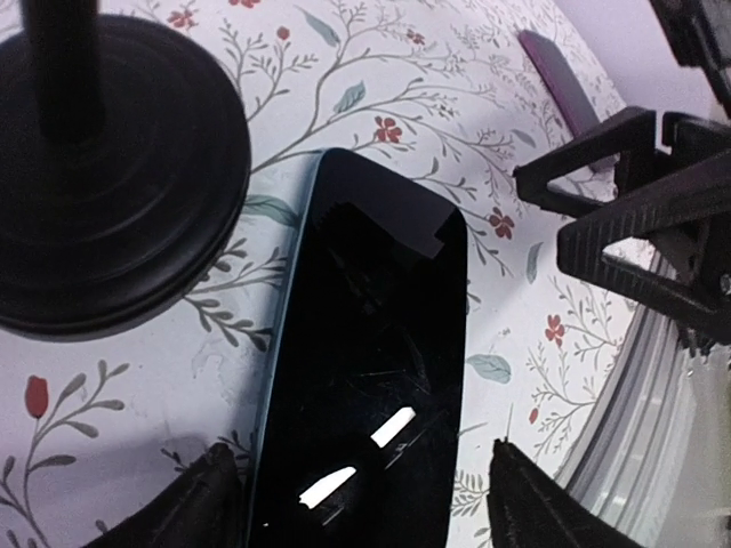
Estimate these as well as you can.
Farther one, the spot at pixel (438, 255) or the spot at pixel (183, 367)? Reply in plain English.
My answer is the spot at pixel (438, 255).
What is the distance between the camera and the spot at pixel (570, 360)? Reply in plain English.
7.3in from the camera.
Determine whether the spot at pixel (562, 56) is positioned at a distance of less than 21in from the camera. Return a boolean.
true
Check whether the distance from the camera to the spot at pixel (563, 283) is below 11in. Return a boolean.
true
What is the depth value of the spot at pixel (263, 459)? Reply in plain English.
3.8in or so.
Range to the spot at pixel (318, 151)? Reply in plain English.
It's 5.6in away.
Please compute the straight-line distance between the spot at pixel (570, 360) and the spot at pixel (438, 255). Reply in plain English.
Just about 4.2in.
